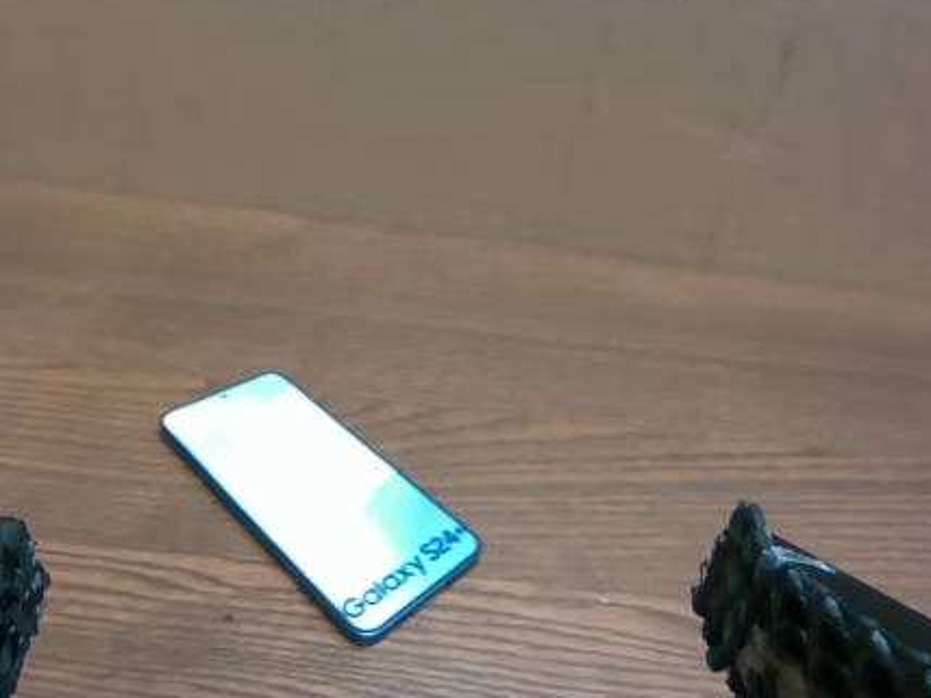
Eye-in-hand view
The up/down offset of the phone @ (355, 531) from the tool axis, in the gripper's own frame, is 6 inches down.
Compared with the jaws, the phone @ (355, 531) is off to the left.
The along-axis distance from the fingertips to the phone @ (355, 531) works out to 6 inches.
